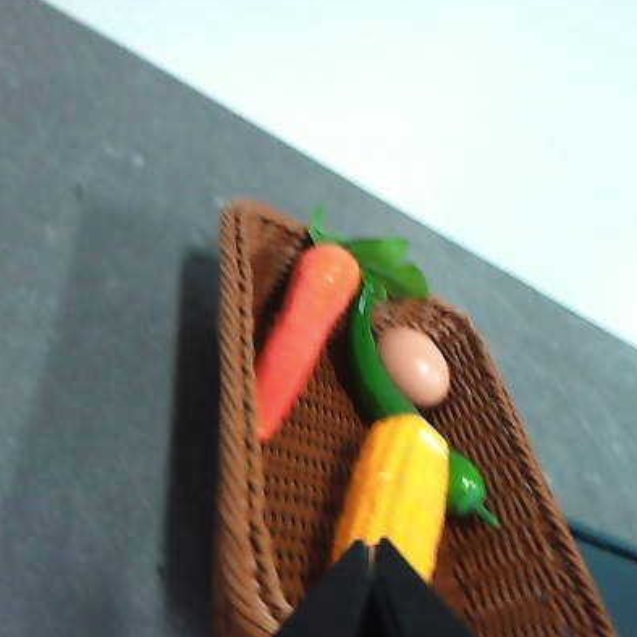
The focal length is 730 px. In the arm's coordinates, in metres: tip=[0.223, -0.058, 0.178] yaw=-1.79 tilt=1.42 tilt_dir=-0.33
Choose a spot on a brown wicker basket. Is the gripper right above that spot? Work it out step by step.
Brown wicker basket: pixel (261, 529)
Where the gripper would land: below the picture
Error right in the picture ~ 0.013 m
Error up in the picture ~ 0.097 m
Picture right, in the arm's axes = (cos(yaw), sin(yaw)) = (cos(-1.79), sin(-1.79)) = (-0.217, -0.976)
Picture up, in the arm's axes = (-sin(yaw), cos(yaw)) = (0.976, -0.217)
Move = error right * picture right + error up * picture up = 0.013 * (-0.217, -0.976) + 0.097 * (0.976, -0.217) = (0.092, -0.034) m
New position = tip + move = (0.223, -0.058) + (0.092, -0.034) = (0.315, -0.092) m
Length of the move = sqrt(0.092**2 + (-0.034)**2) = 0.098 m
Lined up (within 0.02 m)? 0.098 >= 0.02, so no
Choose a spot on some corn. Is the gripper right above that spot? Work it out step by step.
Corn: pixel (393, 487)
Where the gripper would land: below the picture
Error right in the picture ~ 0.074 m
Error up in the picture ~ 0.167 m
Picture right, in the arm's axes = (cos(yaw), sin(yaw)) = (cos(-1.79), sin(-1.79)) = (-0.217, -0.976)
Picture up, in the arm's axes = (-sin(yaw), cos(yaw)) = (0.976, -0.217)
Move = error right * picture right + error up * picture up = 0.074 * (-0.217, -0.976) + 0.167 * (0.976, -0.217) = (0.147, -0.108) m
New position = tip + move = (0.223, -0.058) + (0.147, -0.108) = (0.370, -0.166) m
Length of the move = sqrt(0.147**2 + (-0.108)**2) = 0.182 m
Lined up (within 0.02 m)? 0.182 >= 0.02, so no
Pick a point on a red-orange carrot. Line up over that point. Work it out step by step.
Red-orange carrot: pixel (304, 335)
Where the gripper would land: below the picture
Error right in the picture ~ 0.019 m
Error up in the picture ~ 0.251 m
Picture right, in the arm's axes = (cos(yaw), sin(yaw)) = (cos(-1.79), sin(-1.79)) = (-0.217, -0.976)
Picture up, in the arm's axes = (-sin(yaw), cos(yaw)) = (0.976, -0.217)
Move = error right * picture right + error up * picture up = 0.019 * (-0.217, -0.976) + 0.251 * (0.976, -0.217) = (0.241, -0.073) m
New position = tip + move = (0.223, -0.058) + (0.241, -0.073) = (0.464, -0.131) m
Length of the move = sqrt(0.241**2 + (-0.073)**2) = 0.252 m
Lined up already (within 0.02 m)? 0.252 >= 0.02, so no
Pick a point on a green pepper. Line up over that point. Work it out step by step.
Green pepper: pixel (466, 487)
Where the gripper would land: below the picture
Error right in the picture ~ 0.130 m
Error up in the picture ~ 0.216 m
Picture right, in the arm's axes = (cos(yaw), sin(yaw)) = (cos(-1.79), sin(-1.79)) = (-0.217, -0.976)
Picture up, in the arm's axes = (-sin(yaw), cos(yaw)) = (0.976, -0.217)
Move = error right * picture right + error up * picture up = 0.130 * (-0.217, -0.976) + 0.216 * (0.976, -0.217) = (0.183, -0.174) m
New position = tip + move = (0.223, -0.058) + (0.183, -0.174) = (0.406, -0.232) m
Length of the move = sqrt(0.183**2 + (-0.174)**2) = 0.253 m
Lined up already (within 0.02 m)? 0.253 >= 0.02, so no
